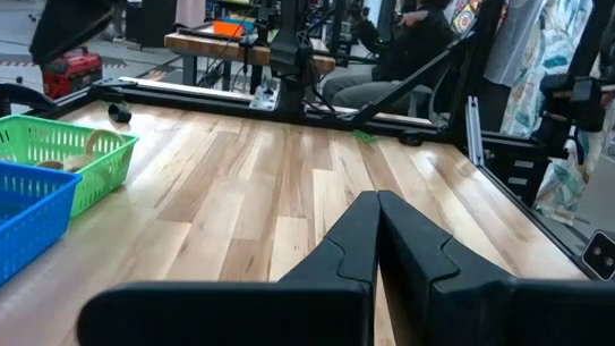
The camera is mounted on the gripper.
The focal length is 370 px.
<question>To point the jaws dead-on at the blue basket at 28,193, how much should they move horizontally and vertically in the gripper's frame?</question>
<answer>Left 0.301 m and down 0.100 m</answer>
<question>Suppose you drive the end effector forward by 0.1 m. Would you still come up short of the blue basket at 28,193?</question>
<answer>Yes</answer>
